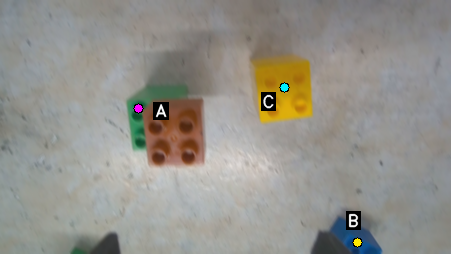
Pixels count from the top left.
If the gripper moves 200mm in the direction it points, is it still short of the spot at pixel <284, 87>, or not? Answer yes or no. No.
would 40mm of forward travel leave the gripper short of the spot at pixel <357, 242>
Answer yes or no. Yes.
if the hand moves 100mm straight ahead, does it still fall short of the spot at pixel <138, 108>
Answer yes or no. No.
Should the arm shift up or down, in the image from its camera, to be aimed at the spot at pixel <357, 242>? down
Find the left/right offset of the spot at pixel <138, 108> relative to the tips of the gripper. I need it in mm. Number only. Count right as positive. -51
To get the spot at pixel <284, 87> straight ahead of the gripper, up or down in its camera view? up
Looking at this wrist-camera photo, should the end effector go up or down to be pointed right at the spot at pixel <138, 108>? up
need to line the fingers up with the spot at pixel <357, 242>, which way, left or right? right
